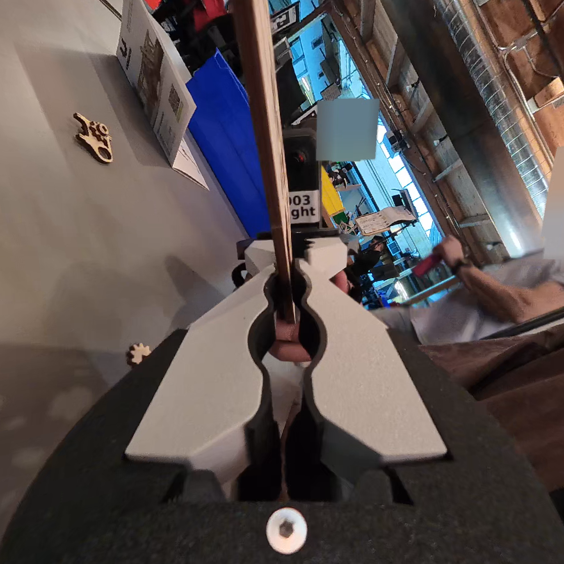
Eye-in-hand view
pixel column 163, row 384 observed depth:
3.1 in.
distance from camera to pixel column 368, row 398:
2.9 in.
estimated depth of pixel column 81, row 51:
13.6 in.
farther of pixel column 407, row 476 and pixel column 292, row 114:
Pixel column 292, row 114.
